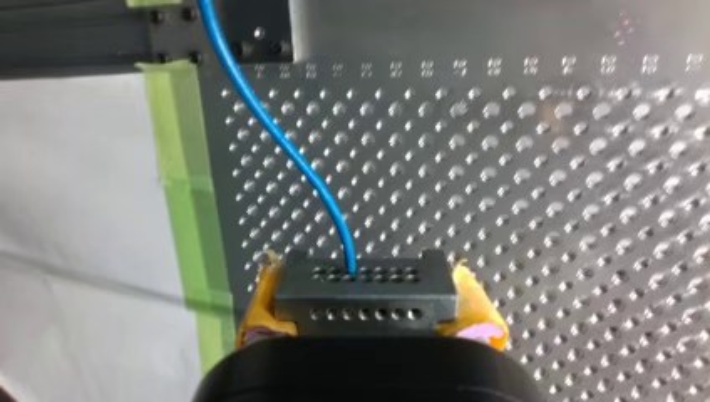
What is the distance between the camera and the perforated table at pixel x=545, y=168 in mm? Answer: roughly 303 millimeters
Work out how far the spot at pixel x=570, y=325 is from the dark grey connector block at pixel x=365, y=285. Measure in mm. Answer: roughly 261 millimeters
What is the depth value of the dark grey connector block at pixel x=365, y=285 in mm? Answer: roughly 114 millimeters
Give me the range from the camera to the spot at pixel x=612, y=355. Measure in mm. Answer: roughly 328 millimeters
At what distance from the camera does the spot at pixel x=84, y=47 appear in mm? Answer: roughly 411 millimeters
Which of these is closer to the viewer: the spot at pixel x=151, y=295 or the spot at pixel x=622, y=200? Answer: the spot at pixel x=622, y=200
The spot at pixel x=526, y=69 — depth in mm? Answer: roughly 289 millimeters
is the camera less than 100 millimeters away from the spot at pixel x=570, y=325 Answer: no
